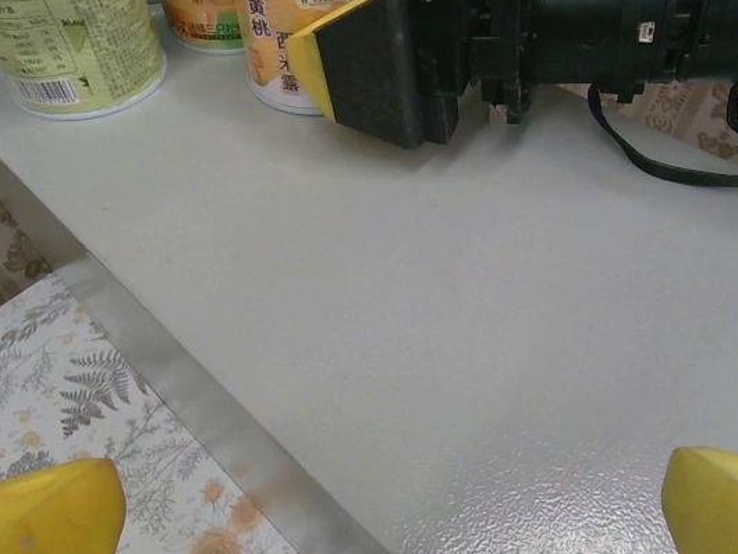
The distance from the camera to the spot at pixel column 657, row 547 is 13 centimetres.
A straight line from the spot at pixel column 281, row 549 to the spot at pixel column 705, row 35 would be 46 centimetres long.
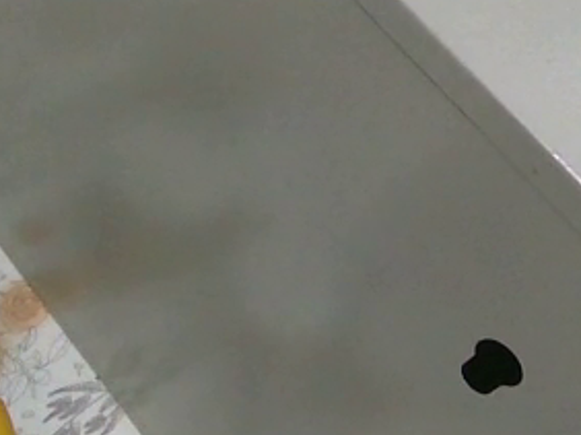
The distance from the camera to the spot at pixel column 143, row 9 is 25 centimetres.
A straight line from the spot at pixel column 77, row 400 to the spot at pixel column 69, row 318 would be 5 centimetres long.
